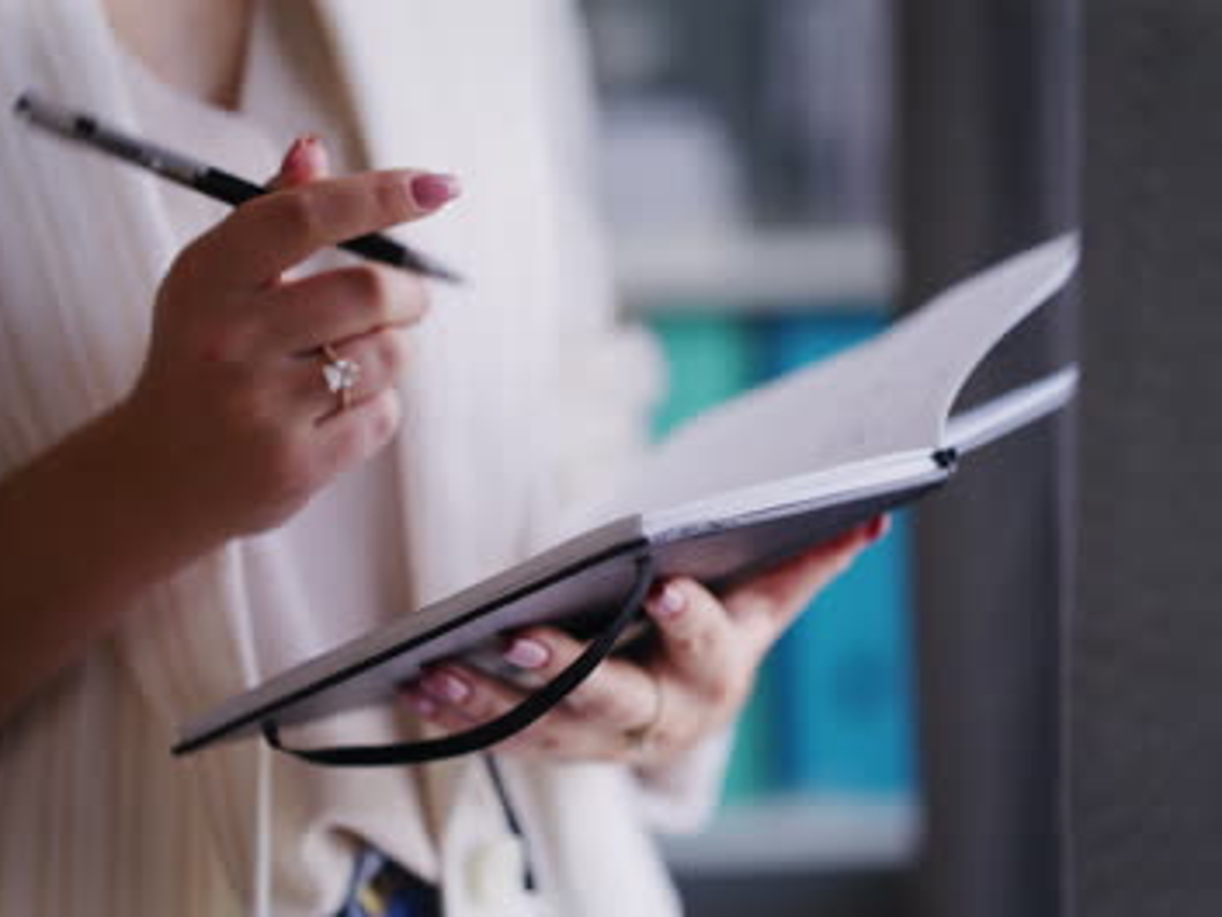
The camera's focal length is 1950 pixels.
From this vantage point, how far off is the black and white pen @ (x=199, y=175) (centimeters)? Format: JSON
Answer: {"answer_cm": 52.0}
